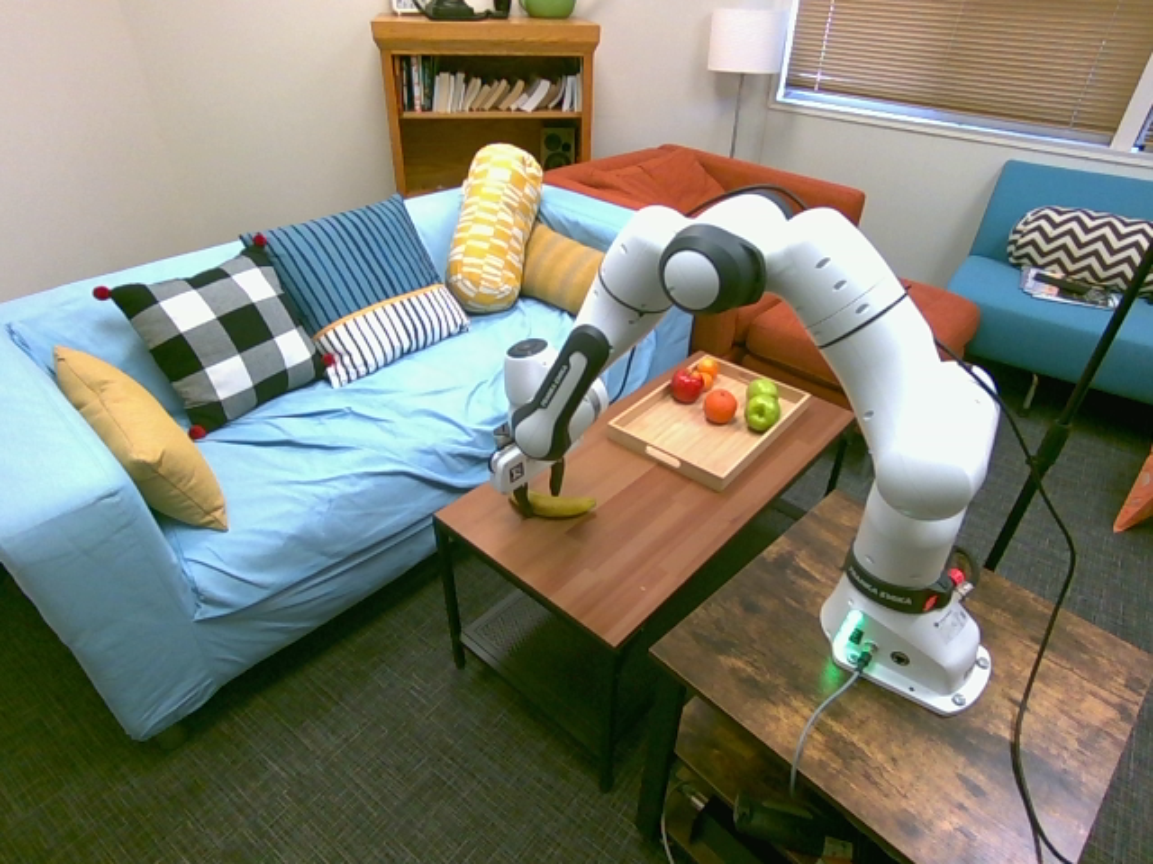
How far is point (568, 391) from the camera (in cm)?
101.8
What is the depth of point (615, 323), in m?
0.96
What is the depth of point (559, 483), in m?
1.35
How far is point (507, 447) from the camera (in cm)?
121.5
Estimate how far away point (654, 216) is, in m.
0.89
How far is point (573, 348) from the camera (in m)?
0.98
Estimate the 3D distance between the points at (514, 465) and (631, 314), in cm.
39.3
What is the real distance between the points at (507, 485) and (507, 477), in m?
0.01
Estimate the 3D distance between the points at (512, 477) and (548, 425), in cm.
21.4
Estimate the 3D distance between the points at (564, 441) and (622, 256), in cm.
29.3
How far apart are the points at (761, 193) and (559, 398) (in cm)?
38.3
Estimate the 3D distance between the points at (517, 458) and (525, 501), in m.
0.11
